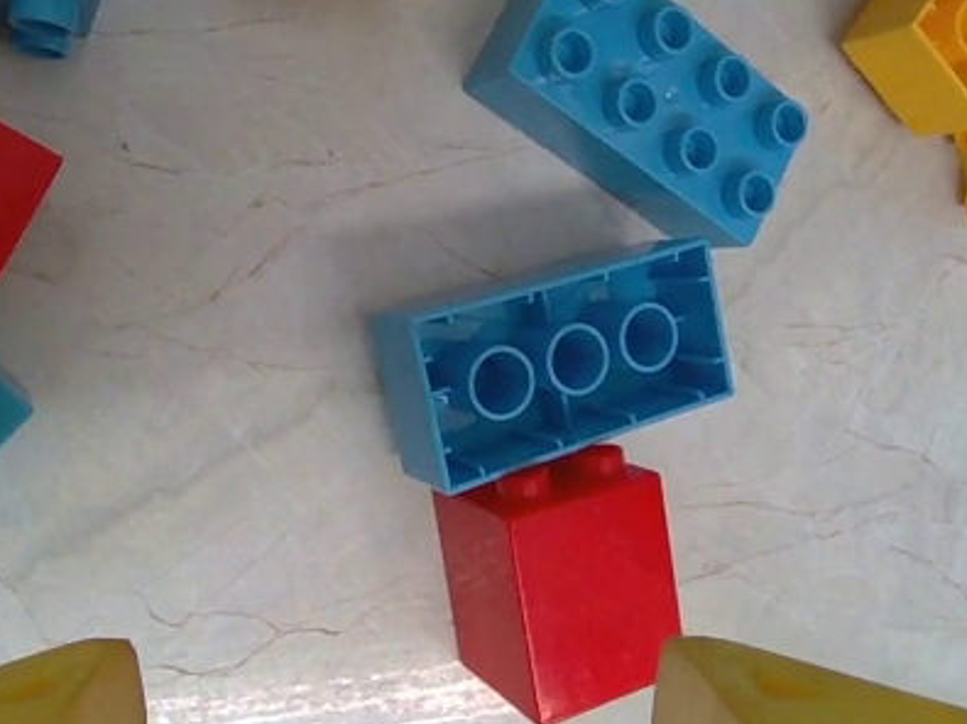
From the gripper's fingertips, is the blue brick near <552, 365> farther than 18 centimetres away in a straight line? (Y/N)

N

Gripper fingertips to the red brick near <559, 583>, straight line: at most 5 centimetres? (Y/N)

N

